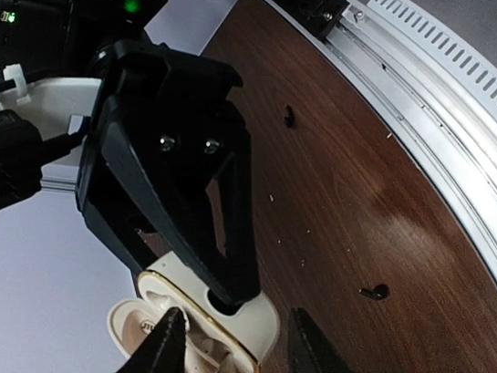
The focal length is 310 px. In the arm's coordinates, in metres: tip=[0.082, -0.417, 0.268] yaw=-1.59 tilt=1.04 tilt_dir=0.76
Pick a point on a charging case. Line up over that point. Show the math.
Charging case: pixel (223, 343)
Where the gripper would land: (236, 322)
Offset right in the image ≈ 0.000 m
Offset up in the image ≈ -0.006 m
Image right, in the arm's axes = (cos(yaw), sin(yaw)) = (cos(-1.59), sin(-1.59)) = (-0.019, -1.000)
Image up, in the arm's axes = (-sin(yaw), cos(yaw)) = (1.000, -0.019)
Move = offset right · image right + offset up · image up = 0.000 · (-0.019, -1.000) + (-0.006) · (1.000, -0.019) = (-0.006, 0.000) m
Target = tip + move = (0.082, -0.417) + (-0.006, 0.000) = (0.076, -0.417) m
Distance to move = √((-0.006)² + 0.000²) = 0.006 m
Lined up already (within 0.02 m)? 0.006 < 0.02, so yes
